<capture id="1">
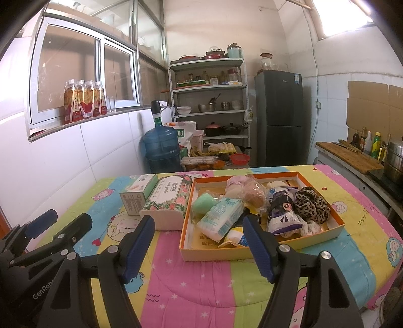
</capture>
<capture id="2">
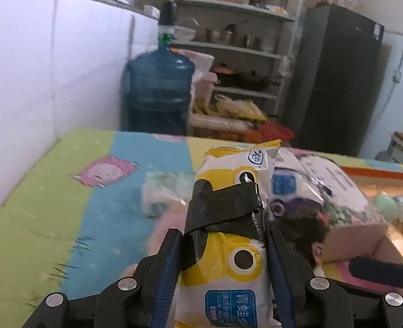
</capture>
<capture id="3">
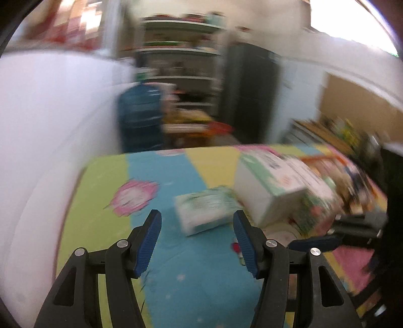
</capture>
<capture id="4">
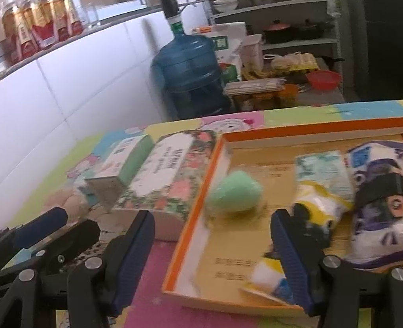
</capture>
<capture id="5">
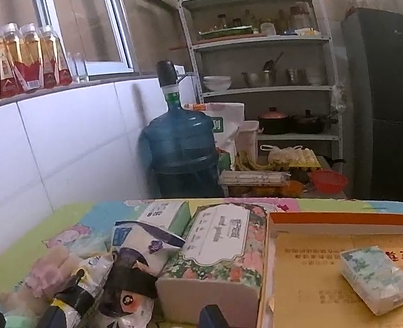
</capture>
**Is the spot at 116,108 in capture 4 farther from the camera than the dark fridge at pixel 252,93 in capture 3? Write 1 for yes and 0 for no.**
0

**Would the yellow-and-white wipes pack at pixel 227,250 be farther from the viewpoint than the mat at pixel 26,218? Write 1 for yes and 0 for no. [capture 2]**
0

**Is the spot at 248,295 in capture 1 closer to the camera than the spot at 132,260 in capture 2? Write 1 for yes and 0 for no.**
1

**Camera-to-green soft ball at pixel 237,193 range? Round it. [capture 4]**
23 cm

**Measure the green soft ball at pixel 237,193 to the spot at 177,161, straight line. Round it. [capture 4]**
8 cm

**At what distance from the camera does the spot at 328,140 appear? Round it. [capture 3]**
87 cm

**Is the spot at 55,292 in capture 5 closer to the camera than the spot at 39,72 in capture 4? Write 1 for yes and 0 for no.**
1

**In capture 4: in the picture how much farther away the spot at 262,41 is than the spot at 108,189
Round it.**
106 cm

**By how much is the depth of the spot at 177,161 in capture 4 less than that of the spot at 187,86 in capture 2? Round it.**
70 cm

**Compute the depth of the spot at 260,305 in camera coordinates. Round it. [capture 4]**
14 cm

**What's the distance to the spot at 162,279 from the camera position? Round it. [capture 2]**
8 cm

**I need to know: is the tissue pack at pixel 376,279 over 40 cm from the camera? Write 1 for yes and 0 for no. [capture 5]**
0

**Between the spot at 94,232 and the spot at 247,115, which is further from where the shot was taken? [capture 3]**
The spot at 247,115

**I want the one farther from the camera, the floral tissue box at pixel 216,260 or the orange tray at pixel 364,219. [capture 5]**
The orange tray

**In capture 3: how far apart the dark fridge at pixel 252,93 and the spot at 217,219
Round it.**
195 cm

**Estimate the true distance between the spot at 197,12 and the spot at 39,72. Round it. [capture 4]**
138 cm

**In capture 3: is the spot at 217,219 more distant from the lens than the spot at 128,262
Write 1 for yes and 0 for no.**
1

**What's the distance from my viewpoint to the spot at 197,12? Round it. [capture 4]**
150 cm

